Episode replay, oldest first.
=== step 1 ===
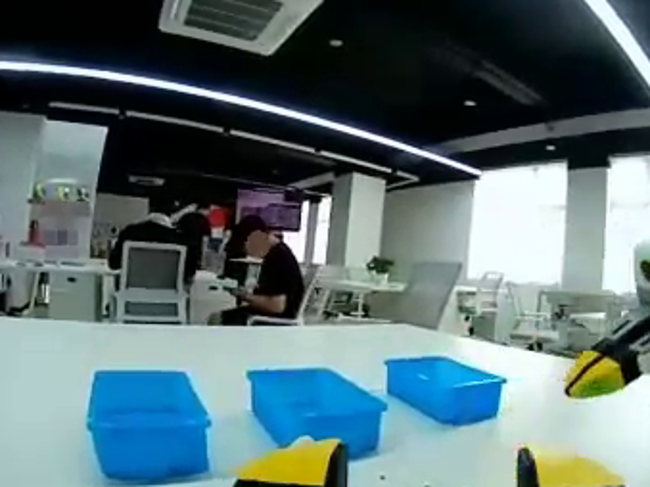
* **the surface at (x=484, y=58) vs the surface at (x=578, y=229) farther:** the surface at (x=578, y=229)
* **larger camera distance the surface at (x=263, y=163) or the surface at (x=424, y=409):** the surface at (x=263, y=163)
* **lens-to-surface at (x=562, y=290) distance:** 3.9 metres
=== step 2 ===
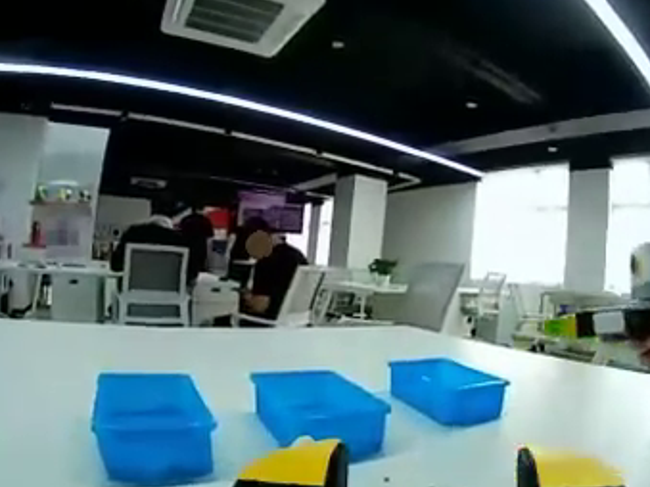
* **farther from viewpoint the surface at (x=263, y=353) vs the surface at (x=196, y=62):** the surface at (x=196, y=62)
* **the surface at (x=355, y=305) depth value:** 4.4 metres
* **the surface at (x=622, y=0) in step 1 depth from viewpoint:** 1.6 metres
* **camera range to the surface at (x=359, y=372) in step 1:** 0.7 metres
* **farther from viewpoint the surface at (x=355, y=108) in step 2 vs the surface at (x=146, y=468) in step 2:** the surface at (x=355, y=108) in step 2
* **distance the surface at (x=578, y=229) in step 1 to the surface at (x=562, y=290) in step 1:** 0.8 metres
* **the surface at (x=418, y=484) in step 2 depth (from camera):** 0.3 metres
